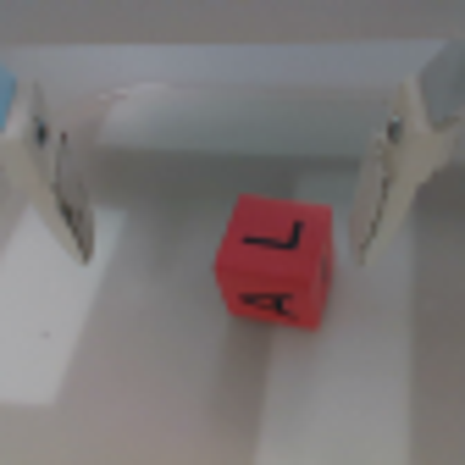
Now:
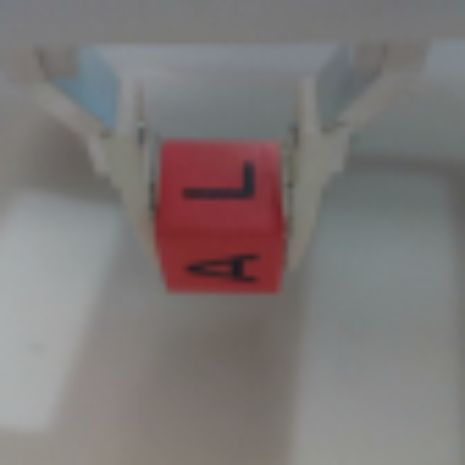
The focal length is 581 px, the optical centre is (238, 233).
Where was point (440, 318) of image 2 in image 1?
[404, 299]
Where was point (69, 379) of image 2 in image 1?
[84, 357]
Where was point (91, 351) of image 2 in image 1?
[102, 334]
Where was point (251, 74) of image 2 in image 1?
[243, 86]
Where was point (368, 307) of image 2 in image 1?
[342, 291]
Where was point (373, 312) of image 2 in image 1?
[346, 296]
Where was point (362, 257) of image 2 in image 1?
[338, 248]
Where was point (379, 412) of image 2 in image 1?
[348, 381]
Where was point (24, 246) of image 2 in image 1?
[44, 245]
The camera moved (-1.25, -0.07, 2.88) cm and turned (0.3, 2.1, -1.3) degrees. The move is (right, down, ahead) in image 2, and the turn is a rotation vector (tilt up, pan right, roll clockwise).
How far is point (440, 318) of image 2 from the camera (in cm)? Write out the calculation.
Match in image 1: (404, 299)
Lens distortion: small
Corrected for the turn = (404, 299) rotated by (-0.3, -2.1, 1.3) degrees = (380, 305)
Disparity in x = 380 − 440 = -60 px
Pixels from centre = 380 − 238 = 142 px
Depth = (focal length × move right − pixels from centre × move ahead) / disparity = (581 × (-1.25) − 142 × 2.88) / (-60) = (-726.25 − 408.96) / (-60) = -1135.21 / (-60) = 18.9 cm
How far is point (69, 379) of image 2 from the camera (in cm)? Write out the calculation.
Match in image 1: (84, 357)
Lens distortion: small
Corrected for the turn = (84, 357) rotated by (-0.3, -2.1, 1.3) degrees = (58, 358)
Disparity in y = 358 − 379 = -21 px
Pixels from centre = 358 − 233 = 125 px
Depth = (focal length × move down − pixels from centre × move ahead) / disparity = (581 × (-0.07) − 125 × 2.88) / (-21) = (-40.67 − 360) / (-21) = -400.67 / (-21) = 19.1 cm
